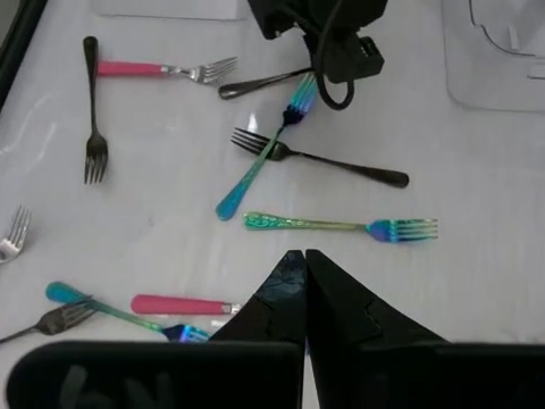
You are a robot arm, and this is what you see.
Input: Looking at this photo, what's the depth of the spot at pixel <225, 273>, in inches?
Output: 15.5 in
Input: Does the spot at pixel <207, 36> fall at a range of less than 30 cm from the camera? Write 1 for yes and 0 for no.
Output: 0
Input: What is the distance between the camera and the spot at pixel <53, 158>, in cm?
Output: 43.6 cm
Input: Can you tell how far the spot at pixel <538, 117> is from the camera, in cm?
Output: 45.2 cm
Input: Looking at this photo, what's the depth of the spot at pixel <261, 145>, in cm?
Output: 43.8 cm
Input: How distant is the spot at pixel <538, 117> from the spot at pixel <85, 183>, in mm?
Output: 548 mm
